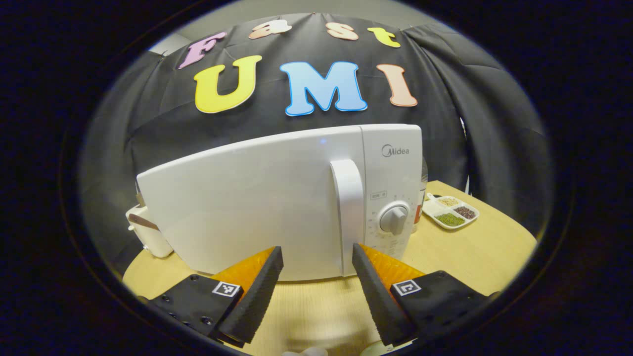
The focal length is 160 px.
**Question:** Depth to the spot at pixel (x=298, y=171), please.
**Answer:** 14.7 centimeters.

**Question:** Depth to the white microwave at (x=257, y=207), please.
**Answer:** 15.6 centimeters.

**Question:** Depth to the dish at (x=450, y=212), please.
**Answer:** 31.2 centimeters.

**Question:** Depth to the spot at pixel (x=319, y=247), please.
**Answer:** 17.9 centimeters.

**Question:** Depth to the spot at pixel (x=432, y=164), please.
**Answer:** 66.4 centimeters.

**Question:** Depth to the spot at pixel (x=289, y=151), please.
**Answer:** 14.0 centimeters.

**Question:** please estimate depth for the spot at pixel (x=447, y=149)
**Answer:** 64.3 centimeters.

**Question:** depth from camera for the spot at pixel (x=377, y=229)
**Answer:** 17.6 centimeters.

